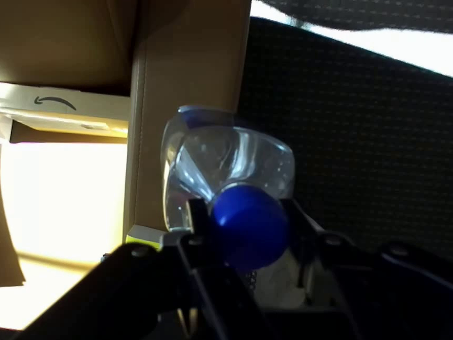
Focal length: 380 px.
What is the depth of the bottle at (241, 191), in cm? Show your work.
Actual span ≈ 6.2 cm
Endpoints: (163, 183), (291, 196)
Apparent span = √((291 - 163)² + (196 - 183)²) = 129 px
Distance from the camera = focal length · actual span / apparent span = 380 · 6.2 / 129 = 18.3 cm
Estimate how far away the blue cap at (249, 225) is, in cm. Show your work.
Actual span ≈ 3.3 cm
Endpoints: (236, 186), (263, 266)
Apparent span = √((263 - 236)² + (266 - 186)²) = 84 px
Distance from the camera = focal length · actual span / apparent span = 380 · 3.3 / 84 = 14.9 cm
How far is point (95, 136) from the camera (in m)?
0.64
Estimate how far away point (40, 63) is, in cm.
36.0
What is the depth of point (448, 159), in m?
1.05
